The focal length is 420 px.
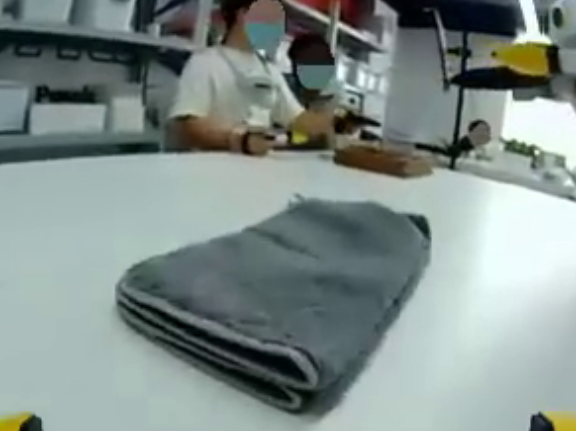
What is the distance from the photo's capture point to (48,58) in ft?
7.369

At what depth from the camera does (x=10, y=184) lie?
59.5cm

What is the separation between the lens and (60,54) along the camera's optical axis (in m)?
2.308

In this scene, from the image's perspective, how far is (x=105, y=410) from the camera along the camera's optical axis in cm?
17.1

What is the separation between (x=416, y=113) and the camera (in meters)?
5.601

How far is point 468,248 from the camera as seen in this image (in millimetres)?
549

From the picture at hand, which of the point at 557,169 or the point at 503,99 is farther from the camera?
the point at 503,99

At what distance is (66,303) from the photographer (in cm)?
26.4

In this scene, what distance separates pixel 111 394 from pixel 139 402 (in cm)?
1.5

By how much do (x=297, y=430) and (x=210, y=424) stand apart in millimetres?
42

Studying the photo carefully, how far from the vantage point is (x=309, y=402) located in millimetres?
202

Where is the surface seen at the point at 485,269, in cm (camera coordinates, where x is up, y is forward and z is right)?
(-6.2, 45.7, 23.6)

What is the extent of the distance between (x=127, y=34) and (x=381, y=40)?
3551 mm

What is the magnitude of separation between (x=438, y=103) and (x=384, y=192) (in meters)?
5.102

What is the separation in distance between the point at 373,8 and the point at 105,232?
5.361 metres

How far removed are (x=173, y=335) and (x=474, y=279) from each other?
12.89 inches

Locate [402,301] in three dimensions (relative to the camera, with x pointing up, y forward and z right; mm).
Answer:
(-71, 335, 96)

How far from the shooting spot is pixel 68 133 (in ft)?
6.900

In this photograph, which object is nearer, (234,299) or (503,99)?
(234,299)

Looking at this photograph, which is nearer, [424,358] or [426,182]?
[424,358]

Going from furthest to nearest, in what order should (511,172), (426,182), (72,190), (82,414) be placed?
1. (511,172)
2. (426,182)
3. (72,190)
4. (82,414)

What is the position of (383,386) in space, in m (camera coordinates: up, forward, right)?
(-0.098, 0.222, 0.055)

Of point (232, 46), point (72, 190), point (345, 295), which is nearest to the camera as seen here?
point (345, 295)
